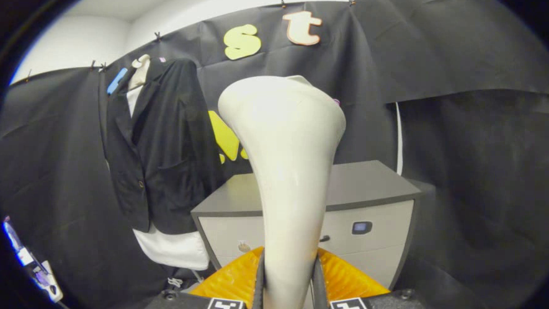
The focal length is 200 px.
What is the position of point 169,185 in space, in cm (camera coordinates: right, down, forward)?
(-31.3, 9.6, 52.4)

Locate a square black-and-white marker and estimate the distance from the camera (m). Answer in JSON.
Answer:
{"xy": [349, 308], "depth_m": 0.050}

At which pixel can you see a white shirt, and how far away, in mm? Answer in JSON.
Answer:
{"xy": [174, 248], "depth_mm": 537}

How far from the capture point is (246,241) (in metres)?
0.425

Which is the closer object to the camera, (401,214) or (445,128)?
(401,214)

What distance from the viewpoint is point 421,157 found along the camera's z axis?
676mm

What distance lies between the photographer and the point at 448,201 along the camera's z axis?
1.691 ft

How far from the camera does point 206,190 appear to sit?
573 mm

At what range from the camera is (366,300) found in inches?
2.07

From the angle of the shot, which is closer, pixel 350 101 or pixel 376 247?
pixel 376 247

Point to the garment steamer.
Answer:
(286, 190)

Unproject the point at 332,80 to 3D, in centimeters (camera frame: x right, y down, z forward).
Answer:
(27.2, -41.4, 87.9)

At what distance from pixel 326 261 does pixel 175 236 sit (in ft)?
1.979

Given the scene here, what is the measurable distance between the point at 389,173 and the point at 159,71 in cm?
79.4

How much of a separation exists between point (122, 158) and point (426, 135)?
3.695ft

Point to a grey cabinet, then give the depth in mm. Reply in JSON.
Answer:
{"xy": [373, 215], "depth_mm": 363}

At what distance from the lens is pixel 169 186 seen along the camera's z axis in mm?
524

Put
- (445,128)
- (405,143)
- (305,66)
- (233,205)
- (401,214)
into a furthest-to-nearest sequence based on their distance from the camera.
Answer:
1. (305,66)
2. (405,143)
3. (445,128)
4. (233,205)
5. (401,214)

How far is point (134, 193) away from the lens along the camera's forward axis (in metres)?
0.538

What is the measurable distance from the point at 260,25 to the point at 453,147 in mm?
1099

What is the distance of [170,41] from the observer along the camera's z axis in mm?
916
